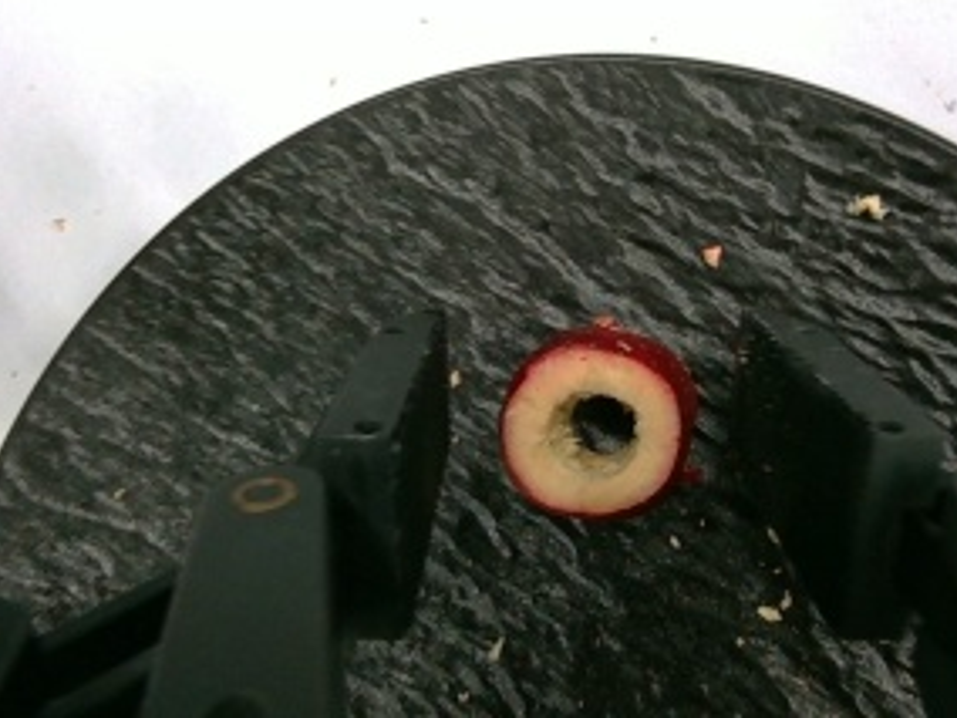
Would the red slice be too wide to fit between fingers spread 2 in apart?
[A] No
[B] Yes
A
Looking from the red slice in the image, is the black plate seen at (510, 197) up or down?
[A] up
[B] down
A
